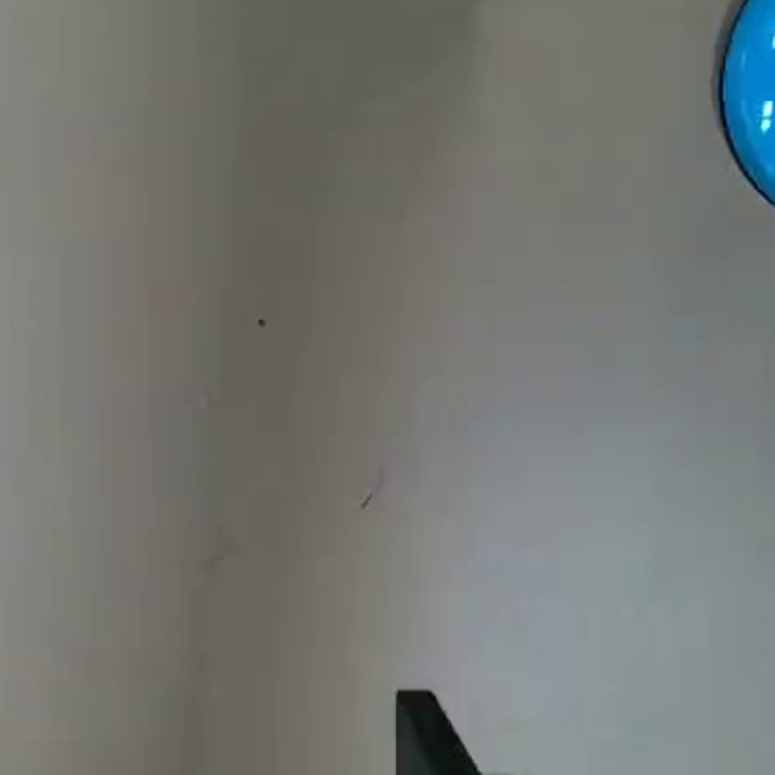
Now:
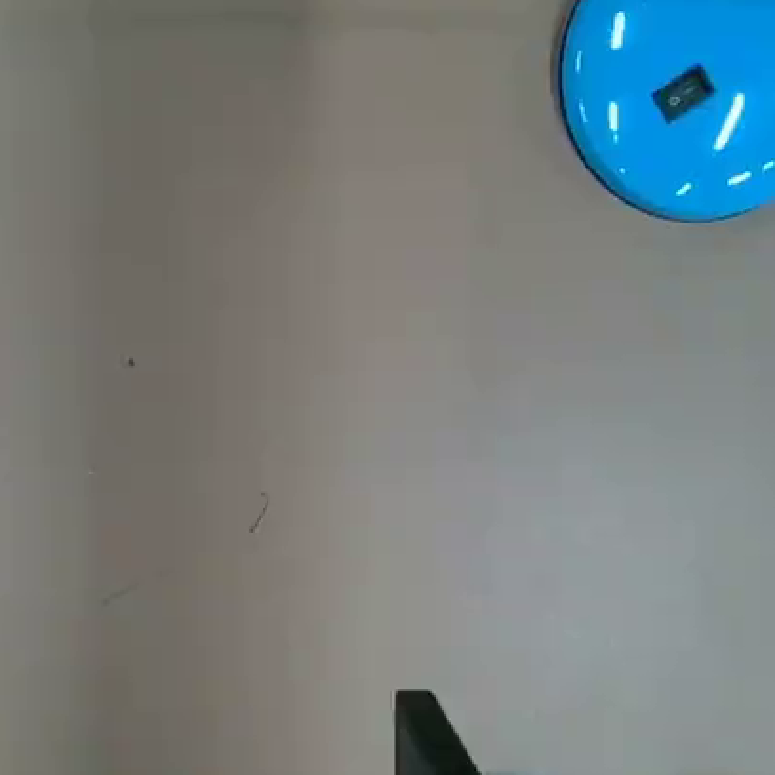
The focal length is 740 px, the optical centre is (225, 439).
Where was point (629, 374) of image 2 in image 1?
[752, 380]
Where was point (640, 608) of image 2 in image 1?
[739, 616]
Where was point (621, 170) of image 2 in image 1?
[772, 173]
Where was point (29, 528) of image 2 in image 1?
[139, 483]
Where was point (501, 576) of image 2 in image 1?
[604, 572]
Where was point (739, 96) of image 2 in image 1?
out of view
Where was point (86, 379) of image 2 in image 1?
[212, 338]
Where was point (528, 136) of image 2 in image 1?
[677, 132]
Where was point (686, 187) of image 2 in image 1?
out of view
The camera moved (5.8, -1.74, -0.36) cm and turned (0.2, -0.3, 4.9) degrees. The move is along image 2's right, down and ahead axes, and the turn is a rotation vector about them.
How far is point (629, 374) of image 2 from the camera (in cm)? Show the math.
Match in image 1: (752, 380)
Lens distortion: small
Corrected for the turn = (752, 380) rotated by (-0.2, 0.3, -4.9) degrees = (751, 337)
Disparity in x = 751 − 629 = 122 px
Pixels from centre = 751 − 225 = 526 px
Depth = (focal length × move right − pixels from centre × move ahead) / disparity = (740 × 5.8 − 526 × (-0.36)) / 122 = (4292 − (-189.36)) / 122 = 4481.36 / 122 = 36.7 cm
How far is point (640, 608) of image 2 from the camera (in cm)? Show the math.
Match in image 1: (739, 616)
Lens distortion: small
Corrected for the turn = (739, 616) rotated by (-0.2, 0.3, -4.9) degrees = (759, 574)
Disparity in x = 759 − 640 = 119 px
Pixels from centre = 759 − 225 = 534 px
Depth = (focal length × move right − pixels from centre × move ahead) / disparity = (740 × 5.8 − 534 × (-0.36)) / 119 = (4292 − (-192.24)) / 119 = 4484.24 / 119 = 37.7 cm
